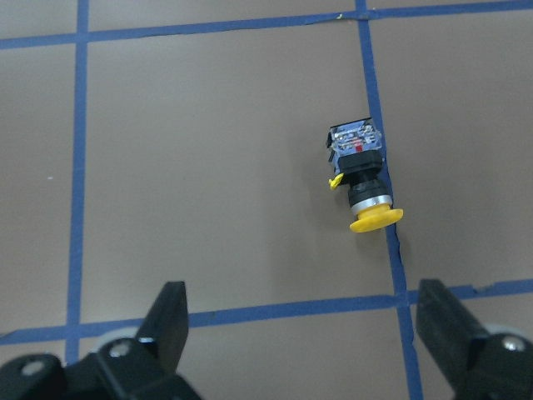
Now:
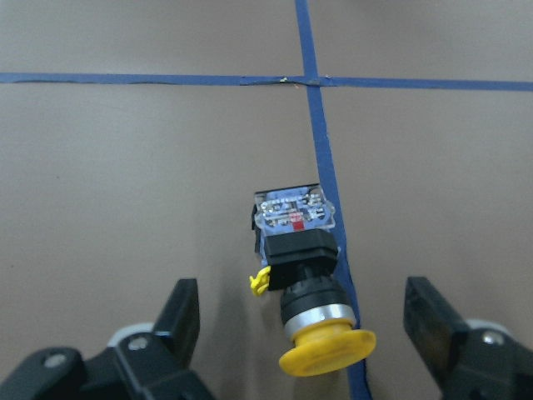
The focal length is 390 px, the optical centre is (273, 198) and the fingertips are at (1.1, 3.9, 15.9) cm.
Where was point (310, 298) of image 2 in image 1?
[367, 193]
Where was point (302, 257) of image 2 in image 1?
[362, 169]
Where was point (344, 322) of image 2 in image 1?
[386, 204]
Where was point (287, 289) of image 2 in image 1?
[353, 187]
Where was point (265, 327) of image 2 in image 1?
[338, 205]
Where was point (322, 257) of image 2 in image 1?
[373, 168]
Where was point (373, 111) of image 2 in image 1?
[412, 40]
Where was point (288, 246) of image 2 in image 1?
[353, 162]
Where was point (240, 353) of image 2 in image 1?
[323, 222]
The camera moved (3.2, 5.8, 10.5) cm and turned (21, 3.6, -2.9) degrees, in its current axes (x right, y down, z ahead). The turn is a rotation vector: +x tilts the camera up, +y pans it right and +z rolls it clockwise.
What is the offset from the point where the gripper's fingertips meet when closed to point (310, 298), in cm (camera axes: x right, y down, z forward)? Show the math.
Match in image 1: (367, 193)
Lens distortion: small
With the camera's turn undone = (367, 193) rotated by (-21, -3.6, 2.9) degrees = (343, 346)
Parallax in y = 346 - 298 = 48 px
Pixels from centre = 346 - 198 = 148 px
Depth = (focal length * move down - pixels from centre * move ahead) / parallax = (390 * 5.8 - 148 * 10.5) / 48 = (2262 - 1554) / 48 = 708 / 48 = 14.8 cm
Right of the camera = (x - centre x) * depth / focal length = (310 - 273) * 14.8 / 390 = 1.4 cm
Down from the camera = (y - centre y) * depth / focal length = (298 - 198) * 14.8 / 390 = 3.8 cm
From the fingertips = (right, down, depth) - fingertips = (1.4, 3.8, 14.8) - (1.1, 3.9, 15.9) = (0.3, -0.1, -1.1) cm
Between the fingers? yes
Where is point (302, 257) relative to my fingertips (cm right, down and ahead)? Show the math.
Match in image 1: (362, 169)
Lens distortion: small
With the camera's turn undone = (362, 169) rotated by (-21, -3.6, 2.9) degrees = (337, 319)
Parallax in y = 319 - 257 = 62 px
Pixels from centre = 319 - 198 = 121 px
Depth = (focal length * move down - pixels from centre * move ahead) / parallax = (390 * 5.8 - 121 * 10.5) / 62 = (2262 - 1270.5) / 62 = 991.5 / 62 = 16.0 cm
Right of the camera = (x - centre x) * depth / focal length = (302 - 273) * 16.0 / 390 = 1.2 cm
Down from the camera = (y - centre y) * depth / focal length = (257 - 198) * 16.0 / 390 = 2.4 cm
From the fingertips = (right, down, depth) - fingertips = (1.2, 2.4, 16.0) - (1.1, 3.9, 15.9) = (0.1, -1.5, 0.1) cm
Between the fingers? maybe
